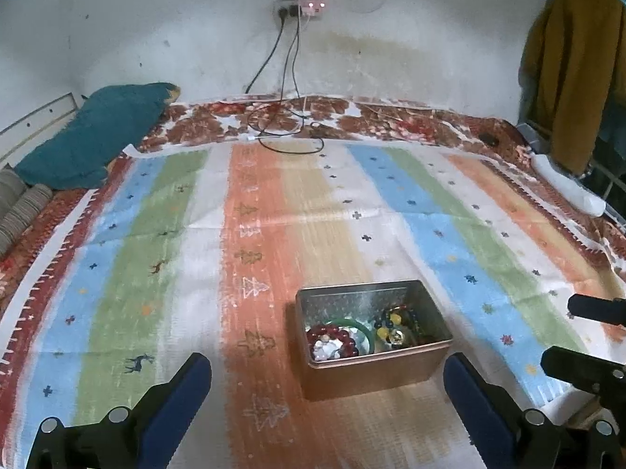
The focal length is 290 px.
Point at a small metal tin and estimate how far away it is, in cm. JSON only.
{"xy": [359, 374], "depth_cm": 24.3}
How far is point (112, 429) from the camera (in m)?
0.056
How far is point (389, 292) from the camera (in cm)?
31.4
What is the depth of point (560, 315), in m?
0.375
